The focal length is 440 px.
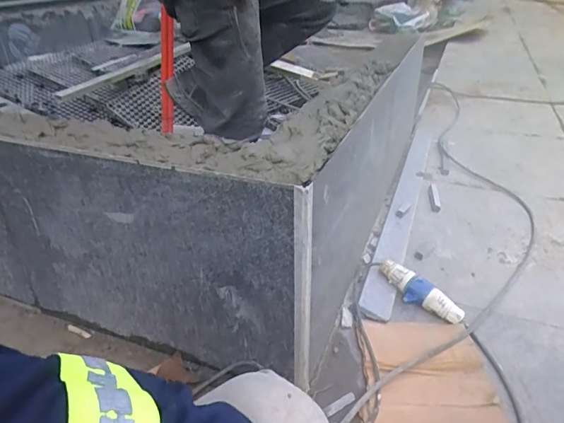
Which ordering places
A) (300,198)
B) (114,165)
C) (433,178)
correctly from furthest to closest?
(433,178)
(114,165)
(300,198)

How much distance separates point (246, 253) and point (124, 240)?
0.735 ft

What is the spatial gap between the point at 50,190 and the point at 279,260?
42.1cm

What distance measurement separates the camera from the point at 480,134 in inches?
73.82

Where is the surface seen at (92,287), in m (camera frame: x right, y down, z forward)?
(-0.343, 0.138, 0.790)

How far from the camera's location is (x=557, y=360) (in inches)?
32.23

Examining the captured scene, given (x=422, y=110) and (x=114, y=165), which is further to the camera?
(x=422, y=110)

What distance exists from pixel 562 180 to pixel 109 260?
1.44m

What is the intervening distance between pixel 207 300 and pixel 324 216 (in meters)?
0.24

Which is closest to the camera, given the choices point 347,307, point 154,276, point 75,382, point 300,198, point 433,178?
point 75,382

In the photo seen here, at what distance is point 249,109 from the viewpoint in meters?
1.05

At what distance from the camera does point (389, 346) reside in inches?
31.92

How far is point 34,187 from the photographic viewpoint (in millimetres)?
751

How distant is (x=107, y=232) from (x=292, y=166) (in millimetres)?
336

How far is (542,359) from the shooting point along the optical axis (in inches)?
32.34

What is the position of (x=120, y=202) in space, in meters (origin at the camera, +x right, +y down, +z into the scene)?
(-0.251, -0.014, 0.677)

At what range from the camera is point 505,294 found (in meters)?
0.97

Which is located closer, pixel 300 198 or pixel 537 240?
pixel 300 198

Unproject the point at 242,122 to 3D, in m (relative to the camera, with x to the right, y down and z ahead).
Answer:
(-0.099, -0.223, 1.095)

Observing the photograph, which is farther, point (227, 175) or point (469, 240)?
point (469, 240)

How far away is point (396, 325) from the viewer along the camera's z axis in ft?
2.88

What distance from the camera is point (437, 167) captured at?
1.55 meters

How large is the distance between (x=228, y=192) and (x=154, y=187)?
12.1cm
